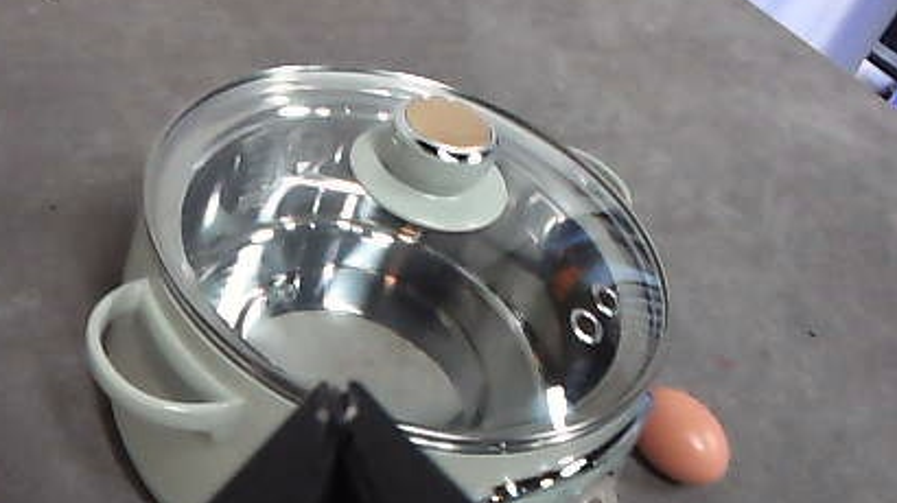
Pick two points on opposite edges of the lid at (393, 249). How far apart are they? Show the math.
Real span ~ 23.6 cm
Endpoints: (147, 164), (659, 342)
Span in the image = sqrt((659 - 147)**2 + (342 - 164)**2) = 542 px
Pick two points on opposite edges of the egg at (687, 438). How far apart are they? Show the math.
Real span ~ 4.8 cm
Endpoints: (674, 484), (699, 400)
Span in the image = sqrt((699 - 674)**2 + (484 - 400)**2) = 88 px
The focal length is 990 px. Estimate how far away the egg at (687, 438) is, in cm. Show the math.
Depth = focal length * real span / span in the image = 990 * 4.8 / 88 = 54.0 cm
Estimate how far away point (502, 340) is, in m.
0.538
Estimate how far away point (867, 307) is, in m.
0.720
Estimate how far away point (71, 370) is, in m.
0.507
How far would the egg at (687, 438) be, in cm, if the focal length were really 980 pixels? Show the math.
Depth = focal length * real span / span in the image = 980 * 4.8 / 88 = 53.5 cm
